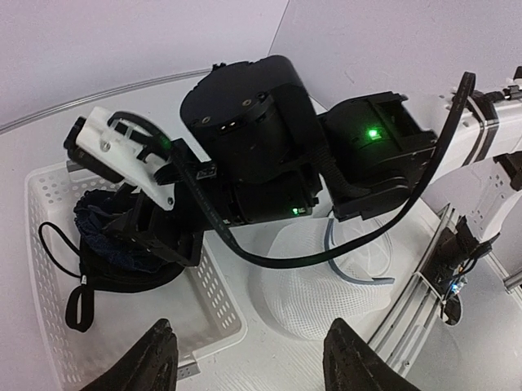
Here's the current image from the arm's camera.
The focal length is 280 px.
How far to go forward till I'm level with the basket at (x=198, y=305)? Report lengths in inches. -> 7.2
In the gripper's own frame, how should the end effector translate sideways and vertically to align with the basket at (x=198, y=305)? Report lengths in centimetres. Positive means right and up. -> [-7.2, -19.5]
